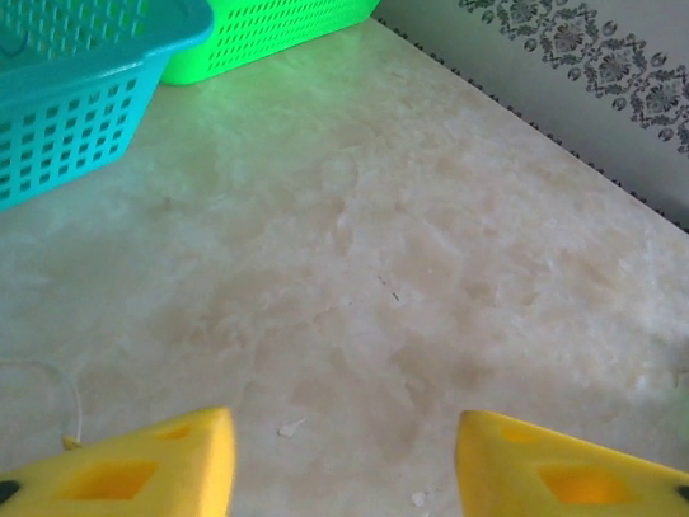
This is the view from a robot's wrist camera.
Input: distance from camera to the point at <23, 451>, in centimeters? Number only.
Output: 20.2
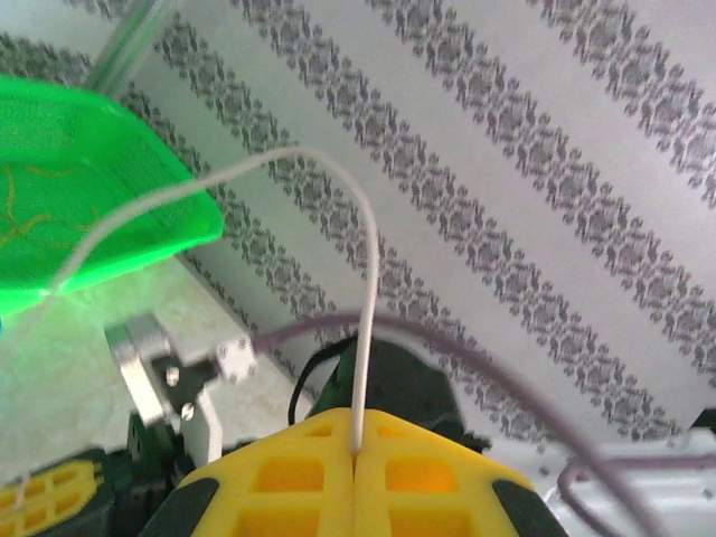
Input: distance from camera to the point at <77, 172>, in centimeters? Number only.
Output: 61.2
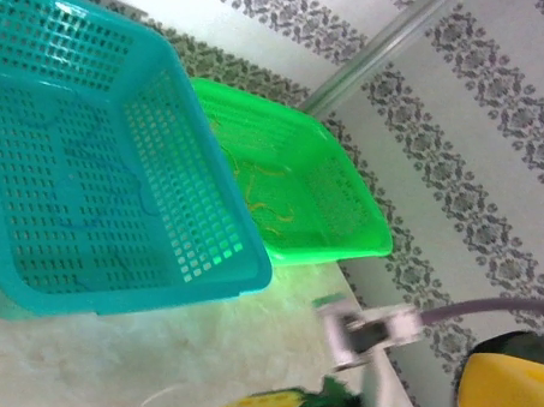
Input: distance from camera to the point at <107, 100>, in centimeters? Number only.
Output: 58.0
